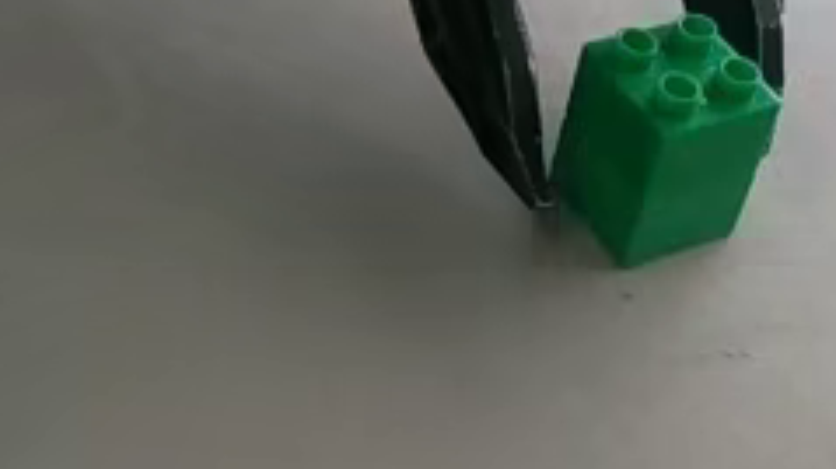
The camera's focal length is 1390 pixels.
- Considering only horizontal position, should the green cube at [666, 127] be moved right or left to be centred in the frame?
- left
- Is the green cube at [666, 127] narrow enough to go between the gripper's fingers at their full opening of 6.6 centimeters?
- yes
